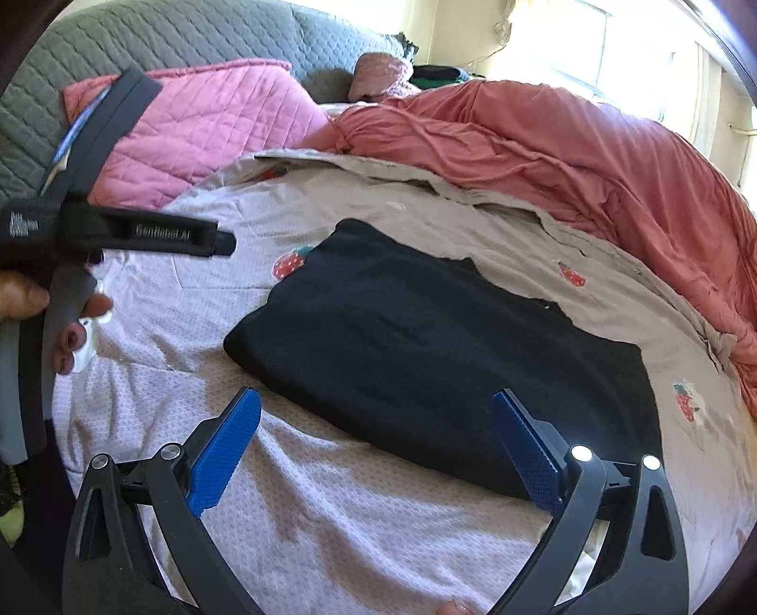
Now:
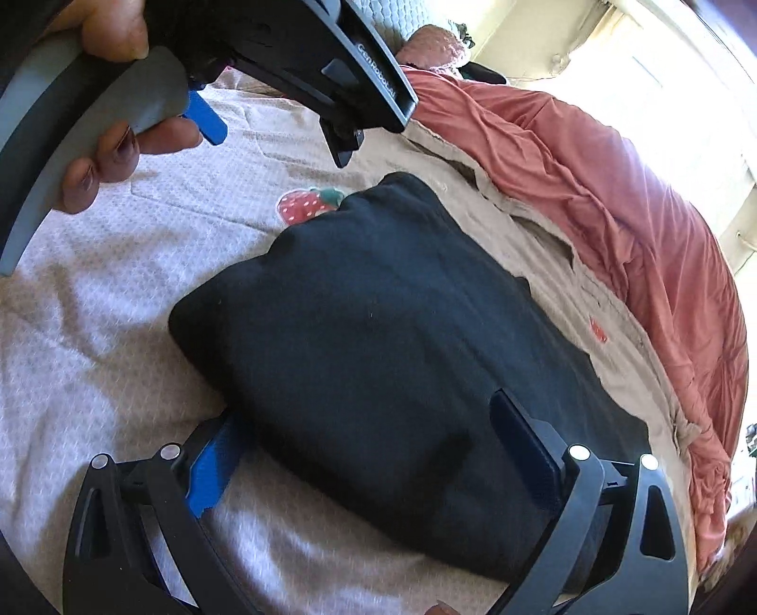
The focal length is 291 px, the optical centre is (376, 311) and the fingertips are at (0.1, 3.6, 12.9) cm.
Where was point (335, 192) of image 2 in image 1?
[308, 248]
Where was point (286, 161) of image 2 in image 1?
[274, 235]
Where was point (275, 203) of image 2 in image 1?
[271, 269]
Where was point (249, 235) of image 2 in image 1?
[258, 293]
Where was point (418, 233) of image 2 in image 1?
[358, 260]
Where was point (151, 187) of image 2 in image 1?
[193, 281]
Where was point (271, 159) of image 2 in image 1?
[263, 237]
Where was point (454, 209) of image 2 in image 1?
[407, 225]
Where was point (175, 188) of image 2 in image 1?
[208, 278]
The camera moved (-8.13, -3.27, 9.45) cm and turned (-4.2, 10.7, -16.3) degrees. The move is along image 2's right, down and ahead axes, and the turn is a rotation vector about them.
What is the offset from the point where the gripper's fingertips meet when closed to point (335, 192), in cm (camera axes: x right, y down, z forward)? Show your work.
Same point in image 1: (308, 248)
Lens distortion: small
Corrected for the turn = (308, 248) rotated by (4.2, -10.7, 16.3) degrees = (272, 195)
Disparity in x = 272 - 335 = -63 px
Pixels from centre = 272 - 376 = -104 px
Depth = (focal length * move right - pixels from centre * move ahead) / disparity = (291 * (-8.13) - (-104) * 9.45) / (-63) = (-2365.83 - (-982.8)) / (-63) = -1383.03 / (-63) = 22.0 cm
Right of the camera ≈ -3.3 cm
Down from the camera ≈ -9.6 cm
From the fingertips = (right, down, depth) - fingertips = (-3.3, -9.6, 22.0) - (0.1, 3.6, 12.9) = (-3.4, -13.2, 9.1) cm
If I closed now, would that point be between the fingertips? no
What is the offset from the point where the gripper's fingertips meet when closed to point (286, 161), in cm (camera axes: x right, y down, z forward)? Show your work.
Same point in image 1: (274, 235)
Lens distortion: too large to triangulate
Depth by eye ≈ 23.0 cm
Right of the camera ≈ -8.1 cm
Down from the camera ≈ -13.7 cm
From the fingertips = (right, down, depth) - fingertips = (-8.1, -13.7, 23.0) - (0.1, 3.6, 12.9) = (-8.2, -17.3, 10.1) cm
If I closed now, would that point be between the fingertips? no
